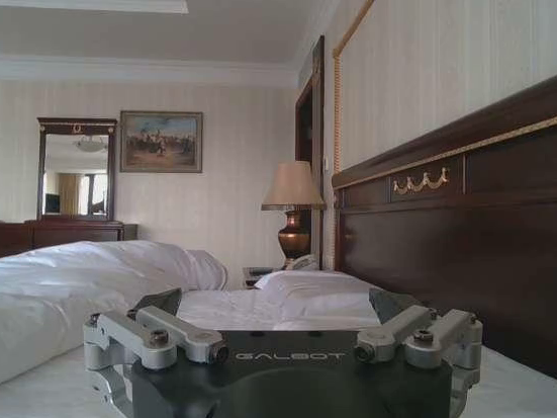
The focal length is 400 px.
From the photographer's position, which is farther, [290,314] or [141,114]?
[141,114]

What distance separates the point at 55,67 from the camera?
371.1cm

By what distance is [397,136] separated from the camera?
5.073 ft

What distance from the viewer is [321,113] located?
111.50 inches

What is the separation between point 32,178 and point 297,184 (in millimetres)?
2724

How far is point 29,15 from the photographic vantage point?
291.1 centimetres

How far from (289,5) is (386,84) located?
1.599m

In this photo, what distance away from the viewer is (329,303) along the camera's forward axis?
51.28 inches

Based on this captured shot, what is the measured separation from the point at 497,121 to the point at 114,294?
115.5cm

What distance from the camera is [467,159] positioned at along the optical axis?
39.97 inches

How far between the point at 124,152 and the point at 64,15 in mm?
1274

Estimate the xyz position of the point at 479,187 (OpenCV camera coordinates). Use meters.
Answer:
(0.483, -0.051, 0.974)

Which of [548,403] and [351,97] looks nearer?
[548,403]

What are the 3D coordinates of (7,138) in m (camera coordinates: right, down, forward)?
(-2.611, -0.683, 3.647)

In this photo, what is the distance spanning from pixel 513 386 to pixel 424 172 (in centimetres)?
73.5

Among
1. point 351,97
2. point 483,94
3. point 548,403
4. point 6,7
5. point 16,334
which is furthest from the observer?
point 6,7

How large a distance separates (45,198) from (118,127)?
0.970 meters

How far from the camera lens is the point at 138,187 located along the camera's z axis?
379.1 centimetres

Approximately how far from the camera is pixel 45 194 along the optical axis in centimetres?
363.7

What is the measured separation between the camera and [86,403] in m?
0.740

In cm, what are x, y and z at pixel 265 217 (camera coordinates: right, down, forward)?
(-13.3, 7.9, 392.2)

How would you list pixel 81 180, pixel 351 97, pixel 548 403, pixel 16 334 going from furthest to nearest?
1. pixel 81 180
2. pixel 351 97
3. pixel 16 334
4. pixel 548 403
